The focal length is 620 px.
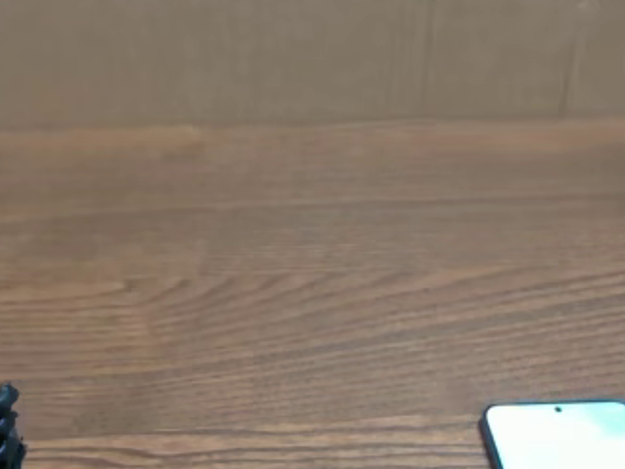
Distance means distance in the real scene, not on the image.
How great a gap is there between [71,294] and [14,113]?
0.970 feet

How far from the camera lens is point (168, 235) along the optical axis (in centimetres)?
44.6

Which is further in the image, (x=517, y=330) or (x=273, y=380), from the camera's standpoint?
(x=517, y=330)

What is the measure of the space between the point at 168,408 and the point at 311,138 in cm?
33.3

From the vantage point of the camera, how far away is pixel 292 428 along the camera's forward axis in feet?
0.999

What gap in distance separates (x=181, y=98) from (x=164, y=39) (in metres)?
0.059

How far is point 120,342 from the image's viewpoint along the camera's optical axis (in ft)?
1.159

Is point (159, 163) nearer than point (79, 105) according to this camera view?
Yes

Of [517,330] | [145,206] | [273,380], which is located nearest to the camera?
[273,380]

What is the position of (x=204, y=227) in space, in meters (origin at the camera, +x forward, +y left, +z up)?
(0.453, 0.079, 0.005)

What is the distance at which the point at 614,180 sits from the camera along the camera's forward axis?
514 mm

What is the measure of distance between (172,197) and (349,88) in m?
0.219

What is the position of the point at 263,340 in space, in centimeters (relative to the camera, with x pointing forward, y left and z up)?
(35.4, 2.8, -5.9)

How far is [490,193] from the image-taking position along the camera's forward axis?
1.626 ft

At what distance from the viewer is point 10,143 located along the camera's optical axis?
577mm

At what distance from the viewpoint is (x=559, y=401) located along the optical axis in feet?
1.030

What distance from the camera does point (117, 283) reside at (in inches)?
15.71

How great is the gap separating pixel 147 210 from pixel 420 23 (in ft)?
1.014

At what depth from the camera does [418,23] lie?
57.8 cm

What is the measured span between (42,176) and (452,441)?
398 millimetres

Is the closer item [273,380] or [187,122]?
[273,380]

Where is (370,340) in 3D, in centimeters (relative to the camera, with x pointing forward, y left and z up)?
(35.4, -3.3, -5.9)

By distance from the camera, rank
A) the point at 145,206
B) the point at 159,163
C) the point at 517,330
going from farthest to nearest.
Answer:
the point at 159,163
the point at 145,206
the point at 517,330
